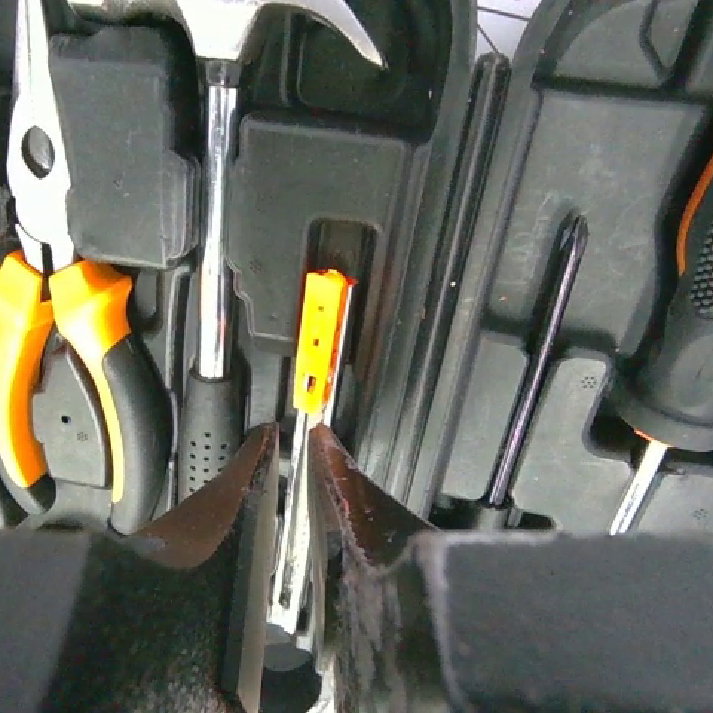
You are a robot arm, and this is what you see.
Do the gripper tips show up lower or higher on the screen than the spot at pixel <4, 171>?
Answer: In the picture, the gripper tips appear lower than the spot at pixel <4, 171>.
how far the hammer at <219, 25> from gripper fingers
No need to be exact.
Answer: roughly 10 centimetres
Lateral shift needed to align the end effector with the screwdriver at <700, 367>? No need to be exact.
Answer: From here, 9 centimetres to the right.
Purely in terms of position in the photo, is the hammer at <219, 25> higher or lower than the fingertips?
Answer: In the photo, the hammer at <219, 25> appears higher than the fingertips.
